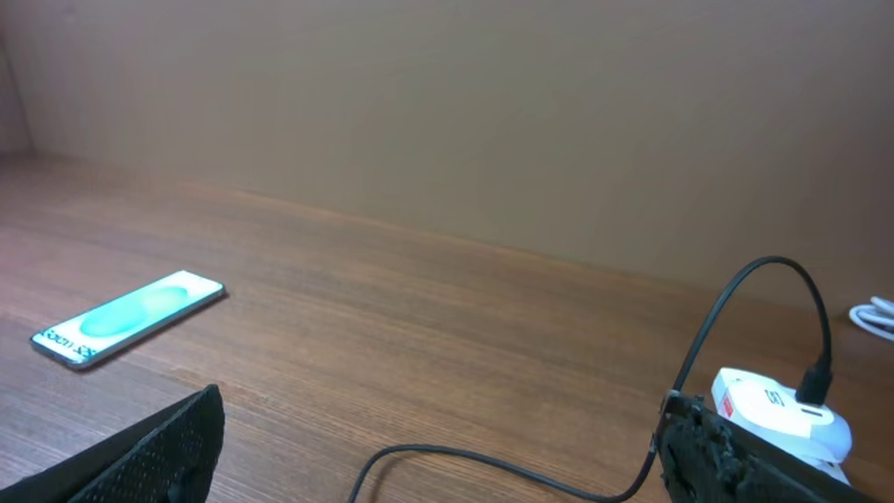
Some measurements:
- would 0.1 m of forward travel leave the gripper short of the phone at (88, 337)
- Yep
- How far laterally do the gripper fingers have to travel to be aligned with the phone at (88, 337)?
- Left by 0.30 m
